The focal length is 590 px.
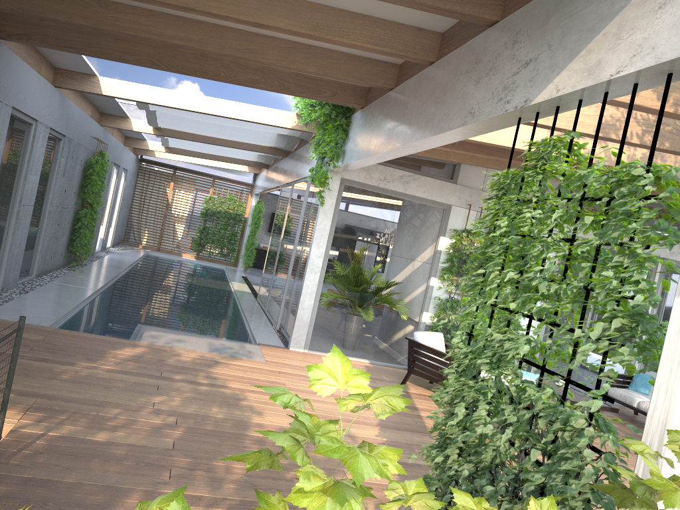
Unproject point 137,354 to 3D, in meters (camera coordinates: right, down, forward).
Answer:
(-2.27, 1.11, 6.59)

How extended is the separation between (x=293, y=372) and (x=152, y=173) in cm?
1597

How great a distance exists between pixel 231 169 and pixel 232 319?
11779 millimetres

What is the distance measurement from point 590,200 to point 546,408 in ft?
3.31

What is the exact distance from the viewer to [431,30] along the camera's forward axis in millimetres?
5067

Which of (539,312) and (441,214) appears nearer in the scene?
(539,312)

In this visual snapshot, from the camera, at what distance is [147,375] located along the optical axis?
5.89m

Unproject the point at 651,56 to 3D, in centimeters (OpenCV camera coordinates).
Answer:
(129, -83, 245)

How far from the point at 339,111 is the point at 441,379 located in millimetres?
3770

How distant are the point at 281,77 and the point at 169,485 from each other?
16.2 ft

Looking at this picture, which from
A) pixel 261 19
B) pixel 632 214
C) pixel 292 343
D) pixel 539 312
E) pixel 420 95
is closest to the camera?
pixel 632 214

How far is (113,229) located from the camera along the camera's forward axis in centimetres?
1827

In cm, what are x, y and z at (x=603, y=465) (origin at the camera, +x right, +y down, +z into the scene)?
(104, 83, 233)

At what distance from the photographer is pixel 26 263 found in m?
9.52

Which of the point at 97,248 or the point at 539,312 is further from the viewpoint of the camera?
the point at 97,248

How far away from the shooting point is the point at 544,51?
3.30 metres

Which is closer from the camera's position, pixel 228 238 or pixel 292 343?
pixel 292 343

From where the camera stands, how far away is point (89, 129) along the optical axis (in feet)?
38.2

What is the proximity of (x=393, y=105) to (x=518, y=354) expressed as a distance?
11.8 feet

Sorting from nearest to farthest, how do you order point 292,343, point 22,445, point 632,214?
point 632,214 → point 22,445 → point 292,343

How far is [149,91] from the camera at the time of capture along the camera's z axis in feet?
30.3

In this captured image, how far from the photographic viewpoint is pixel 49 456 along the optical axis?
3721mm

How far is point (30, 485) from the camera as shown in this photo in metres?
3.33
